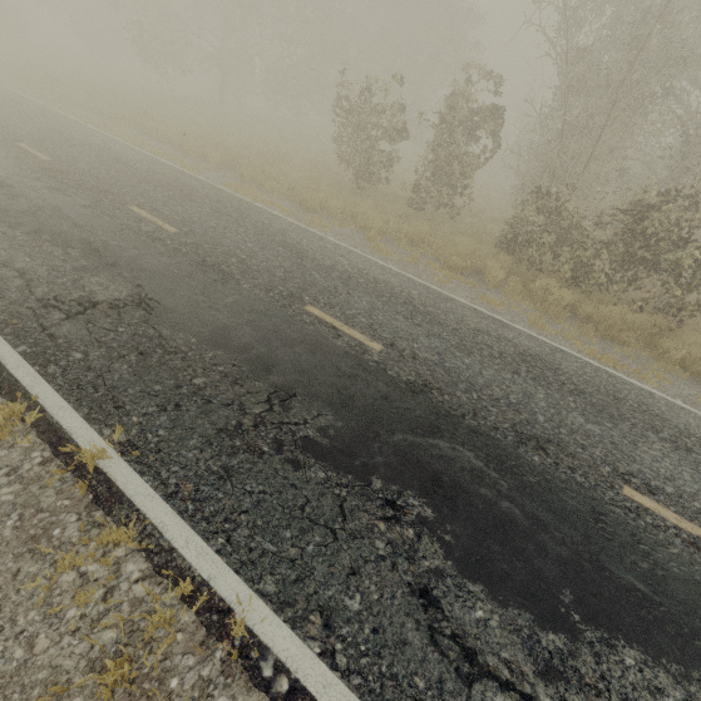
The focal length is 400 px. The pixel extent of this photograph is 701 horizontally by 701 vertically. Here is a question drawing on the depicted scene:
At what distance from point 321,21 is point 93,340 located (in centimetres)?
3300

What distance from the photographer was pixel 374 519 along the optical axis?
11.9ft

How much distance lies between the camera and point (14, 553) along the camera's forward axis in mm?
2992

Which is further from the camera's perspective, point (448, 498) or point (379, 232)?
point (379, 232)

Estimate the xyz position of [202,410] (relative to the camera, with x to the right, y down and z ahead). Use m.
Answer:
(-1.56, 0.64, 4.29)

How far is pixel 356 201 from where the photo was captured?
580 inches

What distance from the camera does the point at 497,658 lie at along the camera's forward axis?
9.44 ft

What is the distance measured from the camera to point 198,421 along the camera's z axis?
4.15m

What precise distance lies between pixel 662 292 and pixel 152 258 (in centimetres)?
1231

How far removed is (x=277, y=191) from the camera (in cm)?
1372

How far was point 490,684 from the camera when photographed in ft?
9.01

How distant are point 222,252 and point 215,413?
4.36m

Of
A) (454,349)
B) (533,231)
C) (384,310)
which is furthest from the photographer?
(533,231)

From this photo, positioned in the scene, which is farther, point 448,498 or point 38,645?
point 448,498

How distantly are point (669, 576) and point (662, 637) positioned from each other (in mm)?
713

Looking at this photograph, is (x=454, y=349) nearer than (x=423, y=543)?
No

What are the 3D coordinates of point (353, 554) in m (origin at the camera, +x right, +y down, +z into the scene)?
(0.02, 1.69, 3.31)

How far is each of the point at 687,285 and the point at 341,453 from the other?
10.1 metres

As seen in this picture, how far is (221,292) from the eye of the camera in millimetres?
6399

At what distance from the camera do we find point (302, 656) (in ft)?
8.84

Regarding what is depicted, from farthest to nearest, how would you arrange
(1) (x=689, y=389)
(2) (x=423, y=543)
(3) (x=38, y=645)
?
(1) (x=689, y=389)
(2) (x=423, y=543)
(3) (x=38, y=645)

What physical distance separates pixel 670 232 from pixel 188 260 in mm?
10883
